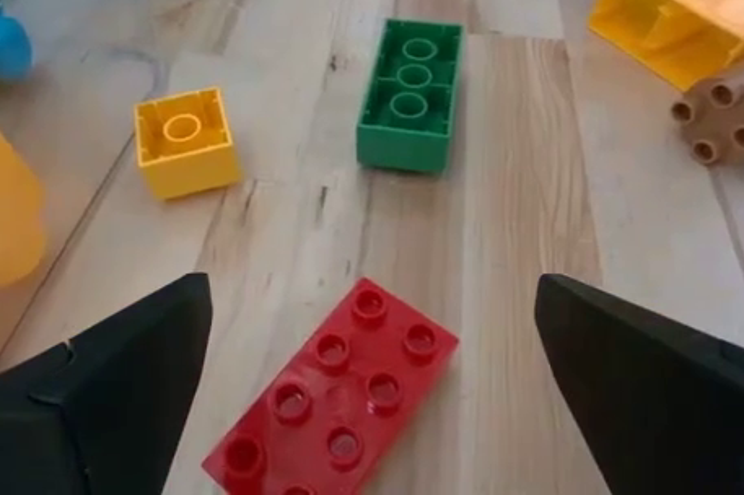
Q1. To crop this photo so the yellow block near (x=186, y=145) stays in but the green brick near (x=406, y=122) is cut off, which side should I trim from, left or right?
A1. right

Q2. Horizontally in the camera view, the space between the green brick near (x=406, y=122) and the yellow block near (x=186, y=145) lies on which side of the green brick near (x=406, y=122), right or left?
A2. left

